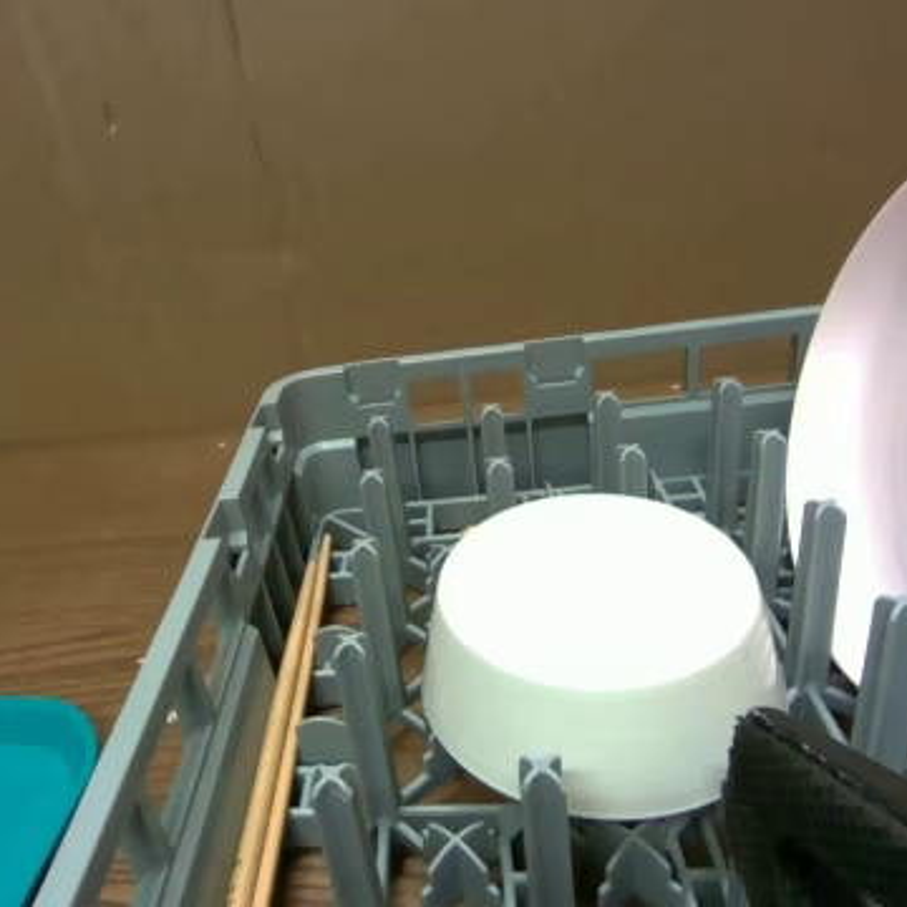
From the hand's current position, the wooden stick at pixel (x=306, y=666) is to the left.
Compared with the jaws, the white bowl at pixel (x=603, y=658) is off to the right.
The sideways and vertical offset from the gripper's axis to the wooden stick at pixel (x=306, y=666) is 14 mm to the left and 161 mm down.
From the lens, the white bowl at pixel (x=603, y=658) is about 226 mm away.
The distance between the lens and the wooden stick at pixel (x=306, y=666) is 355 mm.
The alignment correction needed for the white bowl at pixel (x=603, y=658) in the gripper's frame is 74 mm to the right and 75 mm down.
